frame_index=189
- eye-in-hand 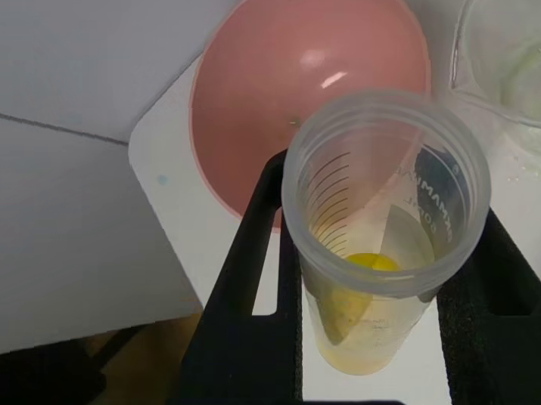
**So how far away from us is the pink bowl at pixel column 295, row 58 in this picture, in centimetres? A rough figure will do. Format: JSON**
{"estimate_cm": 33}

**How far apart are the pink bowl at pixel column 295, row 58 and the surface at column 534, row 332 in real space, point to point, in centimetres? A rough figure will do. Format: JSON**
{"estimate_cm": 28}

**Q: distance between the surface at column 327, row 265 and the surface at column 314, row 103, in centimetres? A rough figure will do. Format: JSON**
{"estimate_cm": 27}

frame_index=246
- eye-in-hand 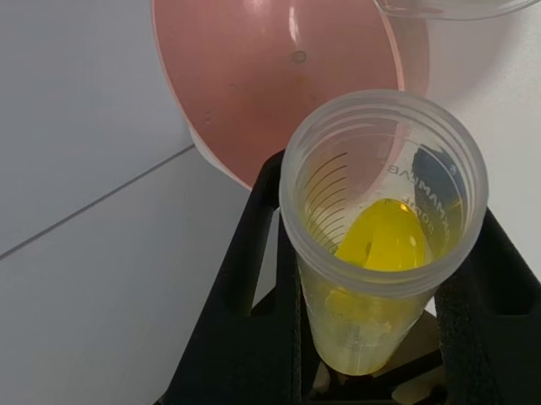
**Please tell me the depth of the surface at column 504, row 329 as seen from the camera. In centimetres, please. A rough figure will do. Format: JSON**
{"estimate_cm": 7}

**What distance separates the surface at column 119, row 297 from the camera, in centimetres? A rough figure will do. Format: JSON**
{"estimate_cm": 49}

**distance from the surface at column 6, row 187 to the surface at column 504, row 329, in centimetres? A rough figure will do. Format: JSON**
{"estimate_cm": 32}

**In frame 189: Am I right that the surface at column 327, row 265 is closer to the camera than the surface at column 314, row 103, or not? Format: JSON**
{"estimate": true}

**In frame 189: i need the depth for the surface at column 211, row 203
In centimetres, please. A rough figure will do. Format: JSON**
{"estimate_cm": 40}

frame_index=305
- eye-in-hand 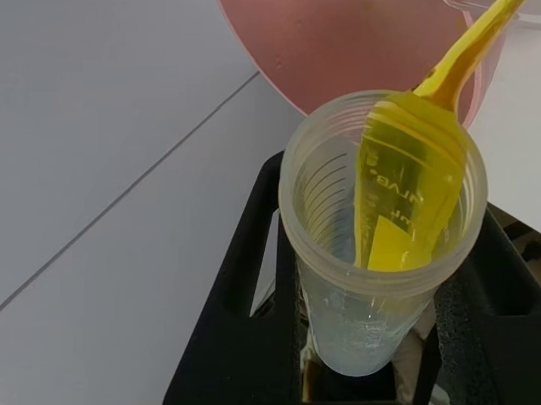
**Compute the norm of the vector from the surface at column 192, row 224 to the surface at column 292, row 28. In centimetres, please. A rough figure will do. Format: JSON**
{"estimate_cm": 25}

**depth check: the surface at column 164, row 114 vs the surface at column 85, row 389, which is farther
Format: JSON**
{"estimate": "surface at column 85, row 389"}

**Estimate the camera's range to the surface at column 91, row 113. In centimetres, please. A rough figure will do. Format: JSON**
{"estimate_cm": 32}

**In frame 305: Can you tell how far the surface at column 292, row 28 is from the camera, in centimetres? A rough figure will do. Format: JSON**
{"estimate_cm": 27}

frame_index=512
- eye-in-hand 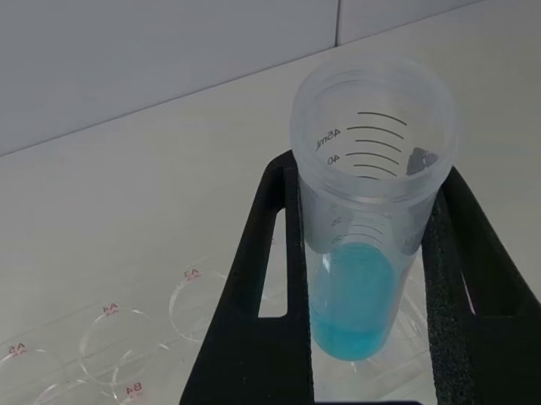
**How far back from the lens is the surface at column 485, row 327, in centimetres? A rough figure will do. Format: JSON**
{"estimate_cm": 7}

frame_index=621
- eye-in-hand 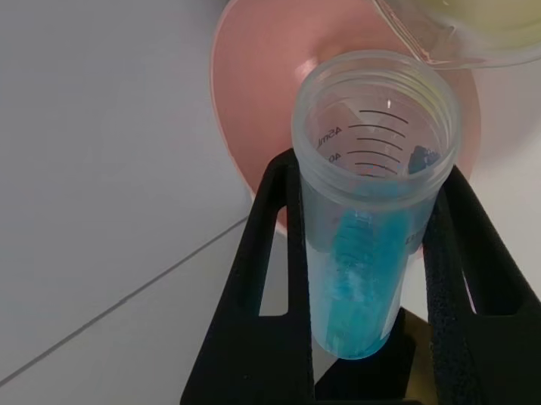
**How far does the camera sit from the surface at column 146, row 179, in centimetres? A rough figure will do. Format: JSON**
{"estimate_cm": 35}

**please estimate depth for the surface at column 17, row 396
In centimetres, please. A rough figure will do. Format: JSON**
{"estimate_cm": 35}

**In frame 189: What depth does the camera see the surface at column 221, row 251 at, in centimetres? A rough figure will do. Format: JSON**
{"estimate_cm": 39}

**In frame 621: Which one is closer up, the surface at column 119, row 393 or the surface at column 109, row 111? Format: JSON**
{"estimate": "surface at column 109, row 111"}

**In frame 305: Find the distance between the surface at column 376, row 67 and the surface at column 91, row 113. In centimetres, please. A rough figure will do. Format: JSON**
{"estimate_cm": 18}

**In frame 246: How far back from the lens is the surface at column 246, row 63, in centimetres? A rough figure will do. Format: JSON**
{"estimate_cm": 29}

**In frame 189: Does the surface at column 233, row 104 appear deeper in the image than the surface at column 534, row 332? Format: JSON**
{"estimate": true}

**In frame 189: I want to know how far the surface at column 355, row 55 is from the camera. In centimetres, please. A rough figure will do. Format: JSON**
{"estimate_cm": 31}

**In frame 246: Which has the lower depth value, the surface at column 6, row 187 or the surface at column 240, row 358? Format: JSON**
{"estimate": "surface at column 240, row 358"}

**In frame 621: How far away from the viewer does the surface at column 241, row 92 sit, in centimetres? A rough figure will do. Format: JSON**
{"estimate_cm": 28}

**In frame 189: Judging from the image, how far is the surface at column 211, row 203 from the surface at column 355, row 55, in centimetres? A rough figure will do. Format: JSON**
{"estimate_cm": 17}

